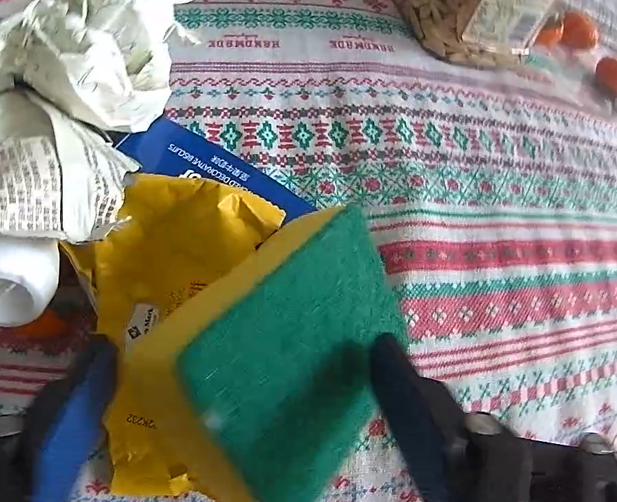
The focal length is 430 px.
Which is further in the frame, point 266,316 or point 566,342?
point 566,342

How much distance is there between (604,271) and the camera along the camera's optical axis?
0.208m

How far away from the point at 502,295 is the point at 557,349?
0.043 metres

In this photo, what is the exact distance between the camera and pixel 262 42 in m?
0.224

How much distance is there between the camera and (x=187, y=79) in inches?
8.05

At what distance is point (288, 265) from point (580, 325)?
0.179 metres

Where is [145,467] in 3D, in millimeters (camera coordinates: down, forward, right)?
(76, 126, -53)

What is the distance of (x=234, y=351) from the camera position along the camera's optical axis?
0.087m

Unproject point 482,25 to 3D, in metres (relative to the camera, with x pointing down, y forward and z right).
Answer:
(-0.134, 0.221, 0.112)

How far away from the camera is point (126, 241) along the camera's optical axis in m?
0.138

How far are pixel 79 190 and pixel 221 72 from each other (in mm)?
131

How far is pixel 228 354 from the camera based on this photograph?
8.5 centimetres

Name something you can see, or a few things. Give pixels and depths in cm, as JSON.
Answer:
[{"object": "white bottle", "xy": [5, 277], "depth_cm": 9.6}, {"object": "crumpled yellow wrapper", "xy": [174, 256], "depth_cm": 13.8}, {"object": "blue box", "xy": [215, 166], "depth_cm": 16.6}, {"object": "yellow-and-green scrub sponge", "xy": [277, 367], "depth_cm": 9.5}]

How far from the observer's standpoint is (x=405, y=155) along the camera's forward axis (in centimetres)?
20.3

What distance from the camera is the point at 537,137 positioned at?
0.238 meters

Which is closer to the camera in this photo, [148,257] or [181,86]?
[148,257]

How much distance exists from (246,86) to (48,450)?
0.633 ft

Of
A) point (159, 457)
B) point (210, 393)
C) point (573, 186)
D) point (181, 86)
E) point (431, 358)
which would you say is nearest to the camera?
point (210, 393)
